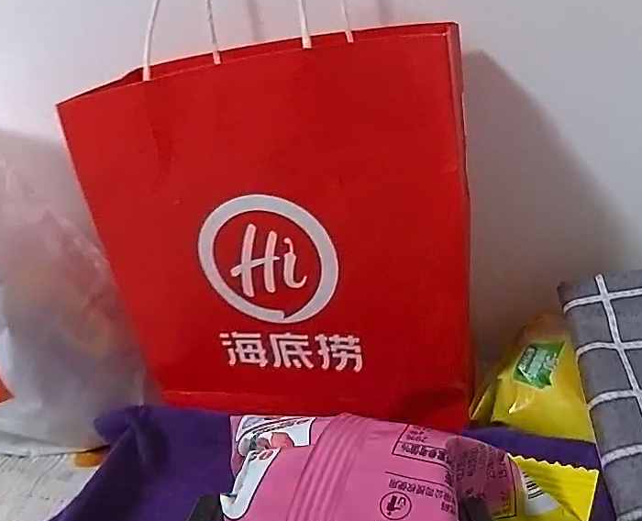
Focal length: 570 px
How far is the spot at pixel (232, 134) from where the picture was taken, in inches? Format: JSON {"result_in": 11.4}
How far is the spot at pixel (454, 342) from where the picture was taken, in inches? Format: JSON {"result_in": 12.8}
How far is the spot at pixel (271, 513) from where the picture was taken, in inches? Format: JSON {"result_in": 3.8}
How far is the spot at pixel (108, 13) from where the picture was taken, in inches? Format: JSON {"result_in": 15.1}
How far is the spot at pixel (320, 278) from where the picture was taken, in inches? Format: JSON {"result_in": 12.5}
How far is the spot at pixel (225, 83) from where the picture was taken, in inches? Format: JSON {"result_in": 11.0}
